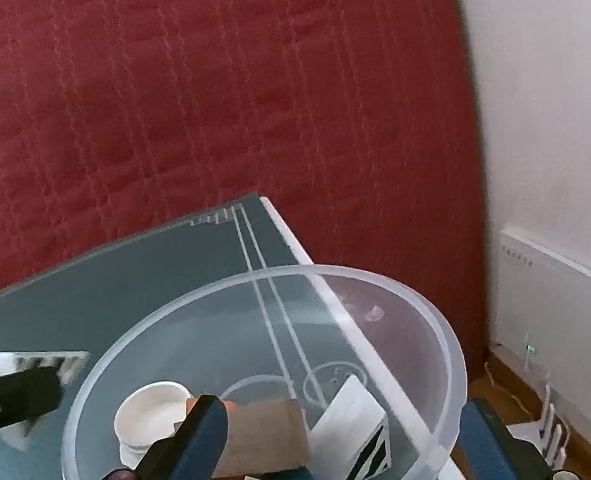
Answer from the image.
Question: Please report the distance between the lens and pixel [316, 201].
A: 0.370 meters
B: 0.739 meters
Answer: B

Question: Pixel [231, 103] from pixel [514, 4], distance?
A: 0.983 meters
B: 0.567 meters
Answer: B

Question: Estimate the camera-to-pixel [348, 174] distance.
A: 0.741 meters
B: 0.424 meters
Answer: A

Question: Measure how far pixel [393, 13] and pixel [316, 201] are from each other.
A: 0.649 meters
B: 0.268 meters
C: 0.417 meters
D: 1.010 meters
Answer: C

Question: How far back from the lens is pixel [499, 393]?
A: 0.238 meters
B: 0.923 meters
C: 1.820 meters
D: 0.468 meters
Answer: B

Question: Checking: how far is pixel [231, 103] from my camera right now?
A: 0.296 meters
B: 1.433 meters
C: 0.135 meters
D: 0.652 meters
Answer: D

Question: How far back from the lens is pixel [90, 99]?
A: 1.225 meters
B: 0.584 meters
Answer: B

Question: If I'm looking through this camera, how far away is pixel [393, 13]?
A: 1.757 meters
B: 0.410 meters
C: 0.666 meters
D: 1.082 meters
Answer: C

